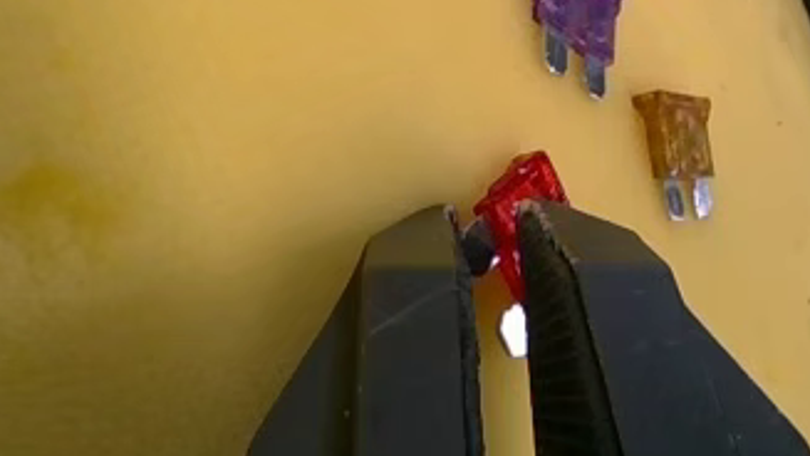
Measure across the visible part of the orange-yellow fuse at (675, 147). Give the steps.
Physical size: about 2.0 cm
Edge pixels: (671, 94), (681, 220)
Size in the image = sqrt((681 - 671)^2 + (220 - 94)^2) = 126 px
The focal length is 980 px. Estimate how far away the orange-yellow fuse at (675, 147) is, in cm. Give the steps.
Depth = focal length * physical size / size in the image = 980 * 2.0 / 126 = 15.6 cm
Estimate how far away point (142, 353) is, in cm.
7.5
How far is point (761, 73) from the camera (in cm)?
20.2
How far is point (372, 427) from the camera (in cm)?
6.6
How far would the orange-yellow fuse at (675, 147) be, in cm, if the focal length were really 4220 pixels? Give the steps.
Depth = focal length * physical size / size in the image = 4220 * 2.0 / 126 = 67.0 cm
